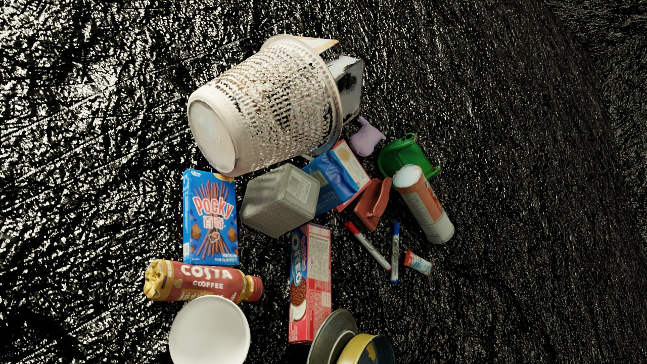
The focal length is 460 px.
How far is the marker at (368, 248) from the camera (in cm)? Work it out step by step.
Opposite edges: (346, 221), (390, 270)
True size across the line of sight ~ 13.9 cm
Apparent size = sqrt((390 - 346)**2 + (270 - 221)**2) = 66 px
Depth = focal length * true size / apparent size = 460 * 13.9 / 66 = 96.9 cm
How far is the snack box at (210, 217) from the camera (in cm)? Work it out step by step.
Opposite edges: (210, 172), (211, 265)
True size across the line of sight ~ 15.1 cm
Apparent size = sqrt((211 - 210)**2 + (265 - 172)**2) = 93 px
Depth = focal length * true size / apparent size = 460 * 15.1 / 93 = 74.7 cm
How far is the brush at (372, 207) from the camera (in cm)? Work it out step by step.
Opposite edges: (387, 177), (361, 229)
True size across the line of sight ~ 12.5 cm
Apparent size = sqrt((387 - 361)**2 + (229 - 177)**2) = 58 px
Depth = focal length * true size / apparent size = 460 * 12.5 / 58 = 99.1 cm
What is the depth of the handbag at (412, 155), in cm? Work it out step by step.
Opposite edges: (378, 167), (440, 167)
True size across the line of sight ~ 14.7 cm
Apparent size = 440 - 378 = 62 px
Depth = focal length * true size / apparent size = 460 * 14.7 / 62 = 109.1 cm
